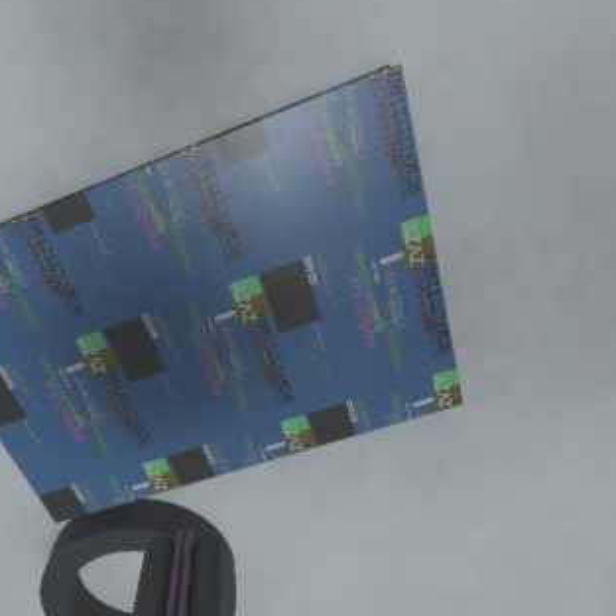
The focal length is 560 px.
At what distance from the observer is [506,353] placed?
27.4cm

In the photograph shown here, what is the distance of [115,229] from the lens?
21.2 centimetres

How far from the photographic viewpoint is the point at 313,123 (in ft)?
0.69

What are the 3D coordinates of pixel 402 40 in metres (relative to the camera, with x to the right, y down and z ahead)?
(0.030, -0.091, 0.222)

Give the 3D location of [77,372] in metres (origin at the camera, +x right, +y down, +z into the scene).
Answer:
(-0.099, 0.028, 0.230)

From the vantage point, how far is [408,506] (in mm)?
300

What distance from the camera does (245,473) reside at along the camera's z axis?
279 millimetres

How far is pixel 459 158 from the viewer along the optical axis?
240mm

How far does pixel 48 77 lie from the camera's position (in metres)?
0.21

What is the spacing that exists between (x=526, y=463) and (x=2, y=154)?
0.28 metres

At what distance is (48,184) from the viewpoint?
0.22 metres

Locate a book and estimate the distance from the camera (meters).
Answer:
(203, 306), 0.228 meters
